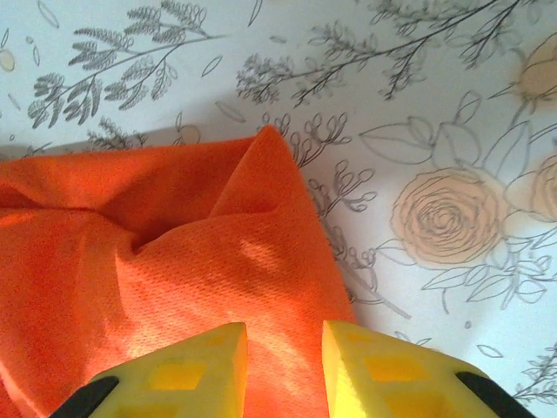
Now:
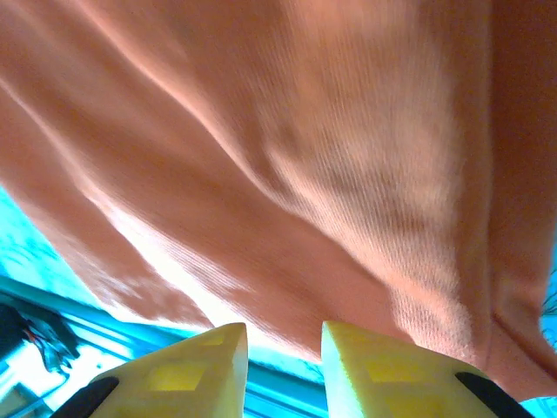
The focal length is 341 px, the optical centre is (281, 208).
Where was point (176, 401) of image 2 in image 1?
on the gripper
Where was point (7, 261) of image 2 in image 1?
out of view
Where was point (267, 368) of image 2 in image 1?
out of view
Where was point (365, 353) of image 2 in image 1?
on the gripper
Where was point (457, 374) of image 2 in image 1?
on the gripper
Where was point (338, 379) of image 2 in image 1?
on the gripper
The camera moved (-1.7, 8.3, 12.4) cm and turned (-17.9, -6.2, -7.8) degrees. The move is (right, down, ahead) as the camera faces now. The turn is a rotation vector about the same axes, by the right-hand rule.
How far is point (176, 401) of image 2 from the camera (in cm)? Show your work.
Match in image 1: it moves with the camera, so can't triangulate
Depth by eye ≈ 5.8 cm
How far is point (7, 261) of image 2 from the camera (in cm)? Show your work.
Match in image 1: out of view, so can't triangulate
Depth by eye ≈ 30.9 cm
